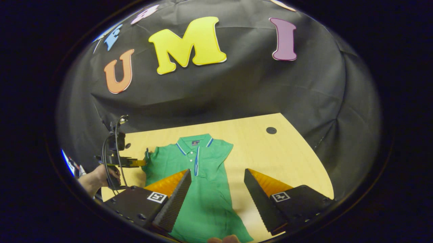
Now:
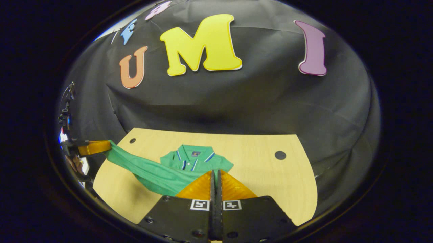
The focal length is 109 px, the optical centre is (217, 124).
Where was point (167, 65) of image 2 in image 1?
[157, 64]
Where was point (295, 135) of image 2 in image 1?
[279, 113]
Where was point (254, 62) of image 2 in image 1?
[236, 54]
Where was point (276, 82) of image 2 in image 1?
[255, 70]
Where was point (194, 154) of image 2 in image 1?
[194, 143]
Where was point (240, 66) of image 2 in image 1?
[224, 59]
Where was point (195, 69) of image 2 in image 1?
[185, 65]
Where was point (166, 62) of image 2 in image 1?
[155, 62]
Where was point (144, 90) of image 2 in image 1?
[133, 92]
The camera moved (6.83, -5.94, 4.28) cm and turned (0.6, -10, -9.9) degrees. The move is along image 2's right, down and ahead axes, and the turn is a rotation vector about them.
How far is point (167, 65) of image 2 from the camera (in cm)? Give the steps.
Match in image 1: (157, 64)
Lens distortion: too large to triangulate
Estimated depth ≈ 40.0 cm
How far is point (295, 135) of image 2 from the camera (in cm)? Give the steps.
Match in image 1: (279, 113)
Lens distortion: too large to triangulate
Estimated depth ≈ 49.0 cm
